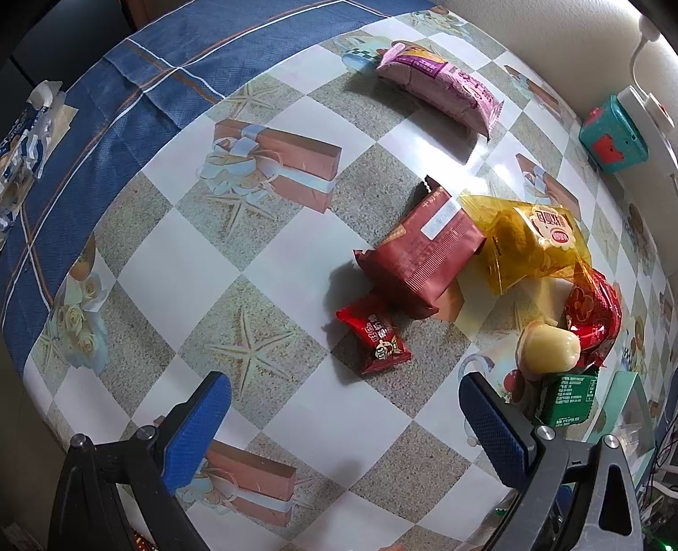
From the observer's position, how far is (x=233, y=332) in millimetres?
140

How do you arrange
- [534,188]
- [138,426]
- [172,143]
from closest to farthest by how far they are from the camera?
[138,426]
[172,143]
[534,188]

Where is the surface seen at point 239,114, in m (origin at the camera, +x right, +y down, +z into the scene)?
(-0.071, -0.116, 0.164)

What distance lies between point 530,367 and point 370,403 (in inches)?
4.71

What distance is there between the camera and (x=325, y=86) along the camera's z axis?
0.577 feet

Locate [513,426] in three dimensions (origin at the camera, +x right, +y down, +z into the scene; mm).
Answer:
(54, 46, 63)

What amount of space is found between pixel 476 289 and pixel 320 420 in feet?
0.410

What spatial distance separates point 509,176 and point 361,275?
0.502 feet

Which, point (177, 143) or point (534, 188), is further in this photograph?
point (534, 188)

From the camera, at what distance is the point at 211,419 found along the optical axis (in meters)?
0.086

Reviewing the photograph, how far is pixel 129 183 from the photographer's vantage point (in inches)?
5.74

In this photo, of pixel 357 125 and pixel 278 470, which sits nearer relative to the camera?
pixel 278 470

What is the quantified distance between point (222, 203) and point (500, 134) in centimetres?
23.0

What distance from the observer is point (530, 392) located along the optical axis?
0.156 meters

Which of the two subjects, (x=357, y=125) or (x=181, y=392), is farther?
(x=357, y=125)

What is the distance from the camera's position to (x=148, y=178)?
14.8 cm

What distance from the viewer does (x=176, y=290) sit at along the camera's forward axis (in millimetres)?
140

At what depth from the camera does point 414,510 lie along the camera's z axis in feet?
0.431

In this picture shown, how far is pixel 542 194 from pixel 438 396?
0.192m

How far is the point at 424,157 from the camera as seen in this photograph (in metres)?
0.174

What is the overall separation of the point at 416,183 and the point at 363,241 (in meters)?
0.057

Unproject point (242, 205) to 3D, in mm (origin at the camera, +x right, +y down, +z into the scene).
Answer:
(-57, -42, 153)

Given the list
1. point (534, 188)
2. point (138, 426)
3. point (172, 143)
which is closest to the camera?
point (138, 426)
